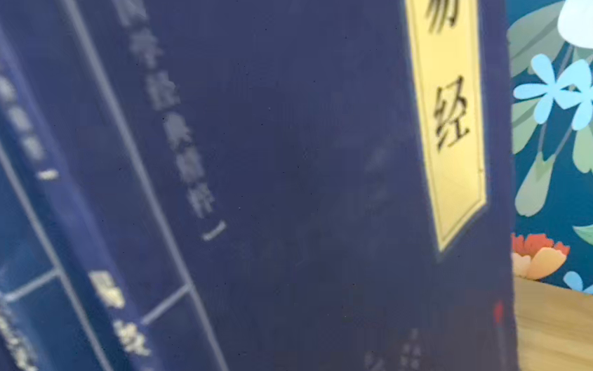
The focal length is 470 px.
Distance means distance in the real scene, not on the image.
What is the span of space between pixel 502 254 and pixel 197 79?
0.429 ft

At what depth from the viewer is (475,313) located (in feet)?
0.50

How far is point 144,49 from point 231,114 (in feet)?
0.06

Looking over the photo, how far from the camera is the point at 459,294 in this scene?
142mm

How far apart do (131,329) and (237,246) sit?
2.1cm

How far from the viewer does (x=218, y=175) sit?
7.4cm

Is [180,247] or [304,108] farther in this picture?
[304,108]

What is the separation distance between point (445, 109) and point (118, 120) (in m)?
0.09

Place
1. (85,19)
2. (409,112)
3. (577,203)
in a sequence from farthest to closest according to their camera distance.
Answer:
(577,203)
(409,112)
(85,19)

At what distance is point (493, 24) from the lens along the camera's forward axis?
0.475 feet

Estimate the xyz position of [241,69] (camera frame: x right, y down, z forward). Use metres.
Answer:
(-0.009, -0.017, 0.078)

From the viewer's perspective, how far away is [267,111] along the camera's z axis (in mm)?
82

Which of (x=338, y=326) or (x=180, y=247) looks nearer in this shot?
(x=180, y=247)

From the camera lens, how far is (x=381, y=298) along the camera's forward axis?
0.11 metres

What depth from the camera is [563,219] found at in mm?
310

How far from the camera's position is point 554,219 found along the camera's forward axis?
31.3 centimetres

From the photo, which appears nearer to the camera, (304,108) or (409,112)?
(304,108)

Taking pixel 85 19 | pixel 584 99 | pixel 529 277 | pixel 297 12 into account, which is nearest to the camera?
pixel 85 19

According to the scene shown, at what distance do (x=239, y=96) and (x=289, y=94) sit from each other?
12 millimetres

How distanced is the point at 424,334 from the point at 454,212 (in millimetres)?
33

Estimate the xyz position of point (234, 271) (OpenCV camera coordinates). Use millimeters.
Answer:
(-10, 13, 76)

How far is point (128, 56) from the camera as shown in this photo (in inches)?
2.45

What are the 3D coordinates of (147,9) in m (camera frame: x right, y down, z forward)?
(-0.020, -0.021, 0.065)
